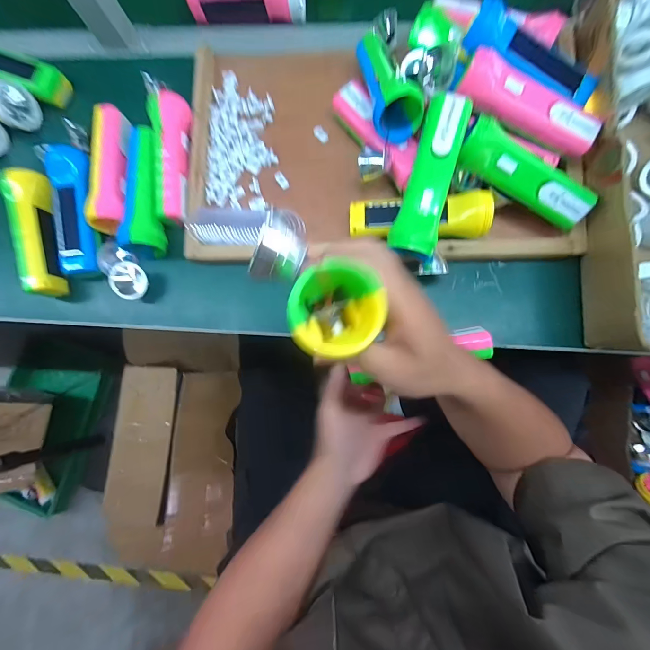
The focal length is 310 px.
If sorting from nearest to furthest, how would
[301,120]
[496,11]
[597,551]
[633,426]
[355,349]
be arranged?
[355,349]
[597,551]
[496,11]
[301,120]
[633,426]

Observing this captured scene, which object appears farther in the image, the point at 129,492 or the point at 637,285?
the point at 129,492

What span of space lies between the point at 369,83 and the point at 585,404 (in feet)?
1.606

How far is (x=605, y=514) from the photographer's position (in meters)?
0.236

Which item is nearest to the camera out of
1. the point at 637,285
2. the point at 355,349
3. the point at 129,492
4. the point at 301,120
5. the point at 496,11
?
the point at 355,349

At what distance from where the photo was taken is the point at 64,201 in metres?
0.395

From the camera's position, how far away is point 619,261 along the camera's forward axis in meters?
0.307

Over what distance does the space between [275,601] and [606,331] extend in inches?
16.79

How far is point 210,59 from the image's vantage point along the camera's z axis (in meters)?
0.424

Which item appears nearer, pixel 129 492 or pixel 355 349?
pixel 355 349

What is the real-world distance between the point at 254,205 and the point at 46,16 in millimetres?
695

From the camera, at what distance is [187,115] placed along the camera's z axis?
0.406 meters

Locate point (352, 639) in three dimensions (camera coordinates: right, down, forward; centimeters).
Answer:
(2.1, 24.1, 23.7)

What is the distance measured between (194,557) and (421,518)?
668mm

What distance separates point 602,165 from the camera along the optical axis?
0.334 meters

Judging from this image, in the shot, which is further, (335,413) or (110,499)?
(110,499)

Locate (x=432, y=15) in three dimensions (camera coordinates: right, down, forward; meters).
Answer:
(0.126, -0.363, 0.364)

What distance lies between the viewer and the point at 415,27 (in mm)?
372

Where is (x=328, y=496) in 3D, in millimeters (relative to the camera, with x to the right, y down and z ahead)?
(4, 183, 330)

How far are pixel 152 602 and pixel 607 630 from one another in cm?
140.7

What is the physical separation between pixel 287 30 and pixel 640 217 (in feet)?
1.700

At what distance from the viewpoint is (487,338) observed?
0.328m

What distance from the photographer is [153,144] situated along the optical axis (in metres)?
0.382
